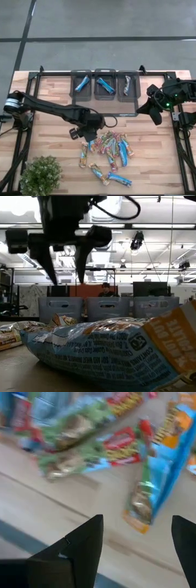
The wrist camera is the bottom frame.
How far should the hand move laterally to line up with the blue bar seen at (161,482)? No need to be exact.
0.03 meters right
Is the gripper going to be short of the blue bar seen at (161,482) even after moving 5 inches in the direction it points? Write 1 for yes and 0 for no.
0
